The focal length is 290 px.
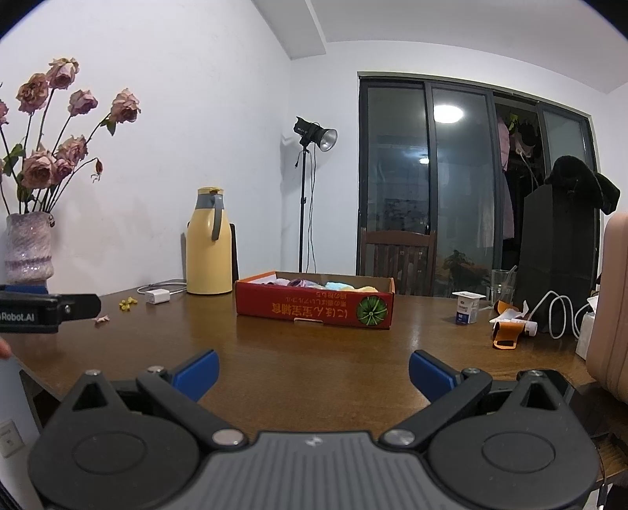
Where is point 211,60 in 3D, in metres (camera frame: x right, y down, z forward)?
(-0.510, -1.098, 1.052)

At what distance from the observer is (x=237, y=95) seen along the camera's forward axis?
1359mm

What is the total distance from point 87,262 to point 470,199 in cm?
244.7

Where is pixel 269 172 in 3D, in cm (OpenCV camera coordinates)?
(-32.8, -78.7, 195.4)

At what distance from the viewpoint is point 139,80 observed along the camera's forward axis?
687 millimetres

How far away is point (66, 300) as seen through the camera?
142 millimetres

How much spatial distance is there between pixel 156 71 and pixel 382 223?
75.18 inches

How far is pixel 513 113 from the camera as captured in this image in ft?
6.751

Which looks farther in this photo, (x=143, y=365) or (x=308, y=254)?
(x=308, y=254)

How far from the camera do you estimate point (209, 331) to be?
49.5 cm

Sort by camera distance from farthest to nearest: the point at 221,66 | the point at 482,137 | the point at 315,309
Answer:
the point at 482,137
the point at 221,66
the point at 315,309

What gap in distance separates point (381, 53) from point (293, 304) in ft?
8.106

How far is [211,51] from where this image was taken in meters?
1.029

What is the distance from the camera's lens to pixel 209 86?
110.0 centimetres

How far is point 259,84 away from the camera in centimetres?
158.3

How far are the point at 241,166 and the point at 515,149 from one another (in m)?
2.832

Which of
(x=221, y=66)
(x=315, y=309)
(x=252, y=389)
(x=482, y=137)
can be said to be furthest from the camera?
(x=482, y=137)

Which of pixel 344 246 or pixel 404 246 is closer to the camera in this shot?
pixel 404 246

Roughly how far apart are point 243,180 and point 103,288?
108.4 centimetres

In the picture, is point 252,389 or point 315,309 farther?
point 315,309

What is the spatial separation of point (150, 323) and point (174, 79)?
3.264 ft

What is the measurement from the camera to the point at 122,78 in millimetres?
612

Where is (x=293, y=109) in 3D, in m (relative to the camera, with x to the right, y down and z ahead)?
(-0.188, -1.451, 2.121)
